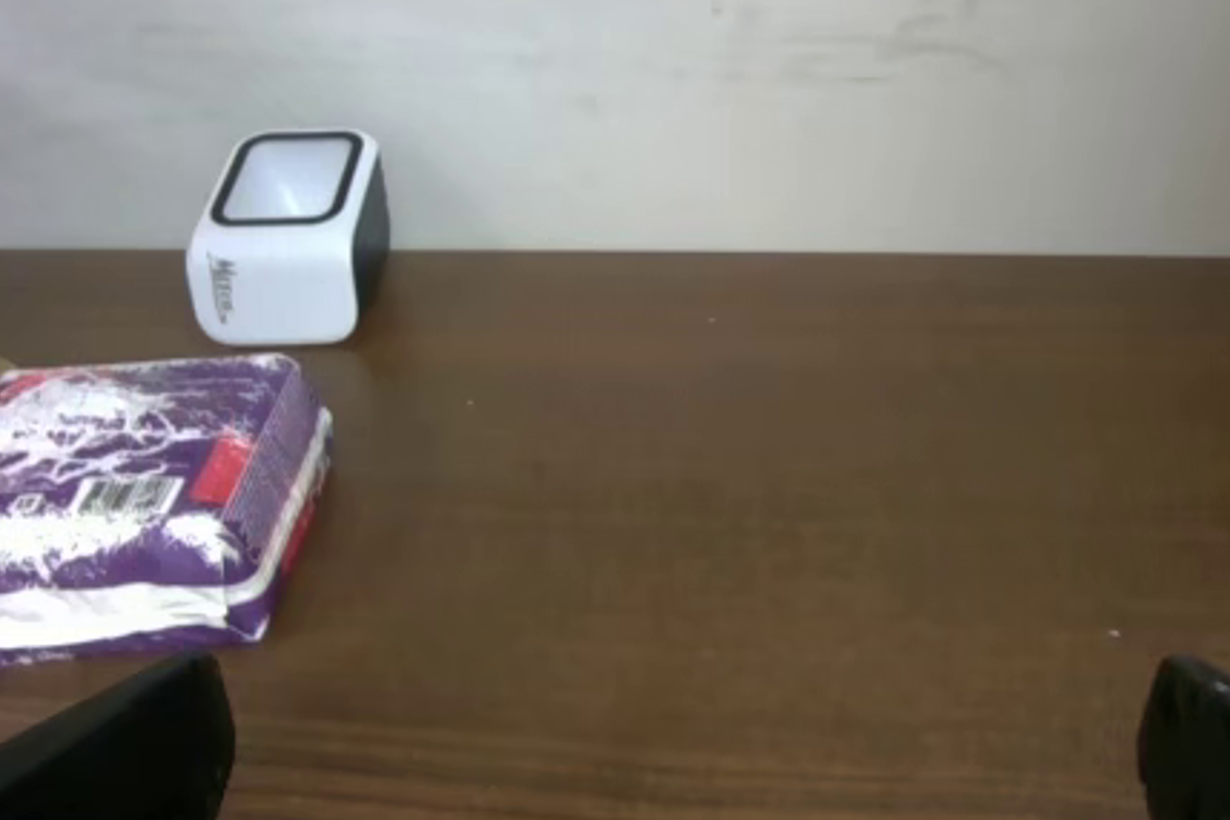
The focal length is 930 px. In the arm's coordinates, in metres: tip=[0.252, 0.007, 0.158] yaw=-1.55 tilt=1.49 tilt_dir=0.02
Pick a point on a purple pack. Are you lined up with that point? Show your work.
Purple pack: pixel (93, 531)
Spot straight below the gripper: below the picture
Gap right in the picture ≈ -0.193 m
Gap up in the picture ≈ 0.167 m
Picture right, in the arm's axes = (cos(yaw), sin(yaw)) = (cos(-1.55), sin(-1.55)) = (0.021, -1.000)
Picture up, in the arm's axes = (-sin(yaw), cos(yaw)) = (1.000, 0.021)
Move = gap right × picture right + gap up × picture up = -0.193 × (0.021, -1.000) + 0.167 × (1.000, 0.021) = (0.163, 0.197) m
Goal = tip + move = (0.252, 0.007) + (0.163, 0.197) = (0.415, 0.204) m
Distance to move = √(0.163² + 0.197²) = 0.256 m
Lined up (within 0.02 m)? 0.256 ≥ 0.02, so no
